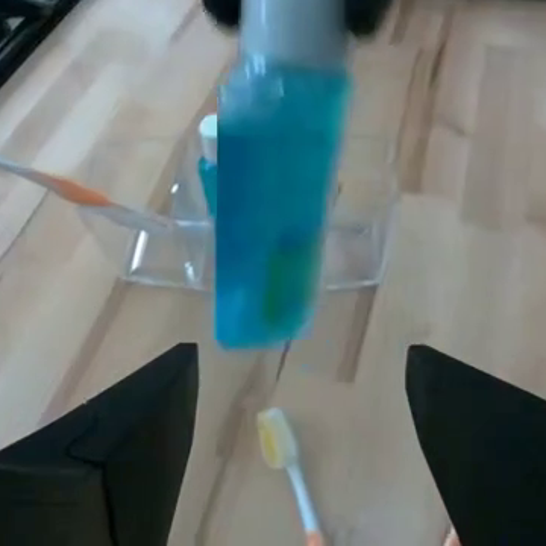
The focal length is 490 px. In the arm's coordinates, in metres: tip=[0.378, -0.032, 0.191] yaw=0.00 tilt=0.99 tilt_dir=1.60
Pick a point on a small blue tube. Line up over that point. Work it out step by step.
Small blue tube: pixel (276, 197)
Spot straight below the gripper: (292, 524)
Offset right in the picture ≈ -0.005 m
Offset up in the picture ≈ 0.022 m
Picture right, in the arm's axes = (cos(yaw), sin(yaw)) = (cos(0.00), sin(0.00)) = (1.000, 0.000)
Picture up, in the arm's axes = (-sin(yaw), cos(yaw)) = (0.000, 1.000)
Move = offset right × picture right + offset up × picture up = -0.005 × (1.000, 0.000) + 0.022 × (0.000, 1.000) = (-0.005, 0.022) m
Target = tip + move = (0.378, -0.032) + (-0.005, 0.022) = (0.373, -0.010) m
Distance to move = √((-0.005)² + 0.022²) = 0.023 m
Already lined up (within 0.02 m)? 0.023 ≥ 0.02, so no
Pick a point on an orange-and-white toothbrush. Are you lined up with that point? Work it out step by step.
Orange-and-white toothbrush: pixel (11, 167)
Spot straight below the gripper: (292, 524)
Offset right in the picture ≈ -0.137 m
Offset up in the picture ≈ 0.141 m
Picture right, in the arm's axes = (cos(yaw), sin(yaw)) = (cos(0.00), sin(0.00)) = (1.000, 0.000)
Picture up, in the arm's axes = (-sin(yaw), cos(yaw)) = (0.000, 1.000)
Move = offset right × picture right + offset up × picture up = -0.137 × (1.000, 0.000) + 0.141 × (0.000, 1.000) = (-0.137, 0.141) m
Target = tip + move = (0.378, -0.032) + (-0.137, 0.141) = (0.241, 0.109) m
Distance to move = √((-0.137)² + 0.141²) = 0.197 m
Lined up (within 0.02 m)? 0.197 ≥ 0.02, so no
